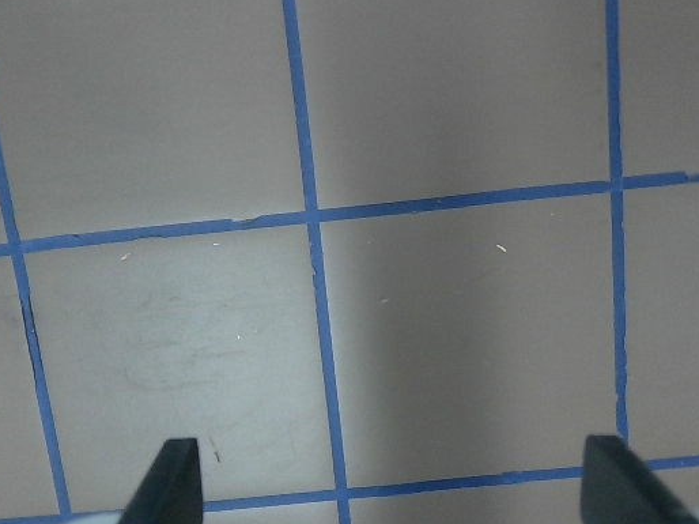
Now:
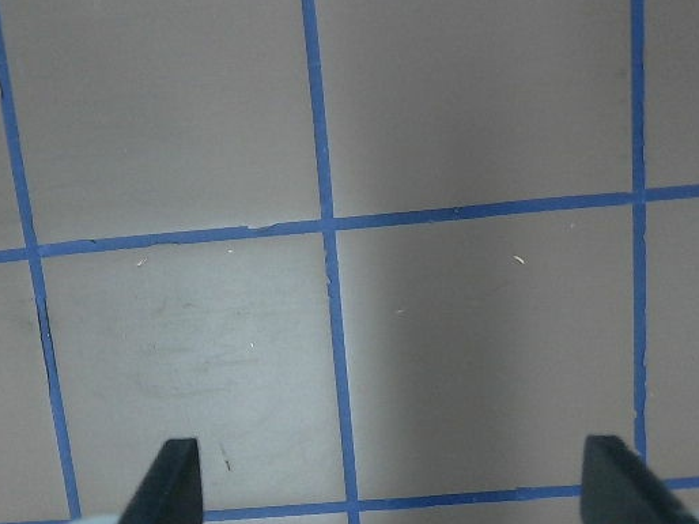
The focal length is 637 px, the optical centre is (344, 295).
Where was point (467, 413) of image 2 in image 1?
[452, 399]
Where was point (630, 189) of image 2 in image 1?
[607, 178]
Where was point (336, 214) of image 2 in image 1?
[320, 205]
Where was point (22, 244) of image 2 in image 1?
[4, 240]
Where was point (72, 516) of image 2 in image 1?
[62, 511]
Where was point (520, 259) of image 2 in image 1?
[501, 247]
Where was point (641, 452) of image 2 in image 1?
[625, 436]
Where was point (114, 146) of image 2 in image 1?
[96, 140]
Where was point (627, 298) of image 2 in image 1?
[607, 284]
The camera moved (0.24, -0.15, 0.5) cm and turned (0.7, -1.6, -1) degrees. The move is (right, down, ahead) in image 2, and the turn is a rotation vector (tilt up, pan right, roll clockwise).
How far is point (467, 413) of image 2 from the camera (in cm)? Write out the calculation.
Same point in image 1: (452, 399)
Lens distortion: small
With the camera's turn undone = (452, 399) rotated by (-0.7, 1.6, 1) degrees = (469, 410)
Shift in y = 410 - 413 = -3 px, too small to triangulate
Depth by eye: about 52.4 cm
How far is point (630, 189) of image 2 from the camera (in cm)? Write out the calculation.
Same point in image 1: (607, 178)
Lens distortion: small
With the camera's turn undone = (607, 178) rotated by (-0.7, 1.6, 1) degrees = (629, 189)
Shift in x = 629 - 630 = -1 px, too small to triangulate
Depth by eye: about 49.0 cm
